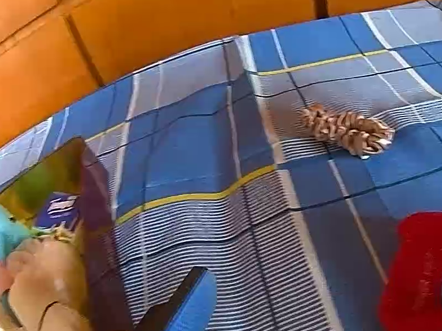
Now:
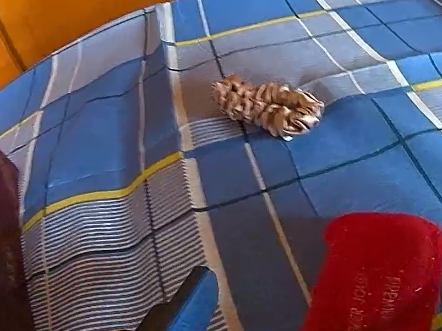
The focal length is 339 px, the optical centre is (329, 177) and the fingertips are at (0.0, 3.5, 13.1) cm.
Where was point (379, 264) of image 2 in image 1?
[441, 249]
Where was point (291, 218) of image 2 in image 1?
[370, 218]
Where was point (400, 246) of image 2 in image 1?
out of view
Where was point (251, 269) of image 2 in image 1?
[338, 256]
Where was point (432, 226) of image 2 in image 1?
out of view
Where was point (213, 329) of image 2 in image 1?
[305, 301]
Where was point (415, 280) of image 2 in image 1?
out of view
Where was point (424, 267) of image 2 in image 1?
out of view
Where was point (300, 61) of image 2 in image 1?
[369, 94]
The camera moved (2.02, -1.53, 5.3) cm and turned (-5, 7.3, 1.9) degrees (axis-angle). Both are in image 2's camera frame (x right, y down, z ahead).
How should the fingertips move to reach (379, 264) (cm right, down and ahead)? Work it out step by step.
In image 1: (441, 249)
Lens distortion: small
With the camera's turn undone = (441, 249) rotated by (5, -7.3, -1.9) degrees = (395, 214)
Parallax in y = 214 - 264 = -50 px
Pixels from centre = 214 - 177 = 37 px
Depth = (focal length × move down - pixels from centre × move ahead) / parallax = (339 × (-1.53) - 37 × 5.3) / (-50) = (-518.67 - 196.1) / (-50) = -714.77 / (-50) = 14.3 cm
Right of the camera ≈ 2.2 cm
Down from the camera ≈ 3.8 cm
From the fingertips = (right, down, depth) - fingertips = (2.2, 3.8, 14.3) - (0.0, 3.5, 13.1) = (2.2, 0.3, 1.2) cm
Between the fingers? maybe
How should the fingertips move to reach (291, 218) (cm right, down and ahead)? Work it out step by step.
In image 1: (370, 218)
Lens distortion: small
With the camera's turn undone = (370, 218) rotated by (5, -7.3, -1.9) degrees = (327, 187)
Parallax in x = 327 - 291 = 36 px
Pixels from centre = 327 - 329 = -2 px
Depth = (focal length × move right - pixels from centre × move ahead) / parallax = (339 × 2.02 - (-2) × 5.3) / 36 = (684.78 - (-10.6)) / 36 = 695.38 / 36 = 19.3 cm
Right of the camera = (x - centre x) × depth / focal length = (291 - 329) × 19.3 / 339 = -2.2 cm
Down from the camera = (y - centre y) × depth / focal length = (218 - 177) × 19.3 / 339 = 2.3 cm
From the fingertips = (right, down, depth) - fingertips = (-2.2, 2.3, 19.3) - (0.0, 3.5, 13.1) = (-2.2, -1.2, 6.2) cm
Between the fingers? no
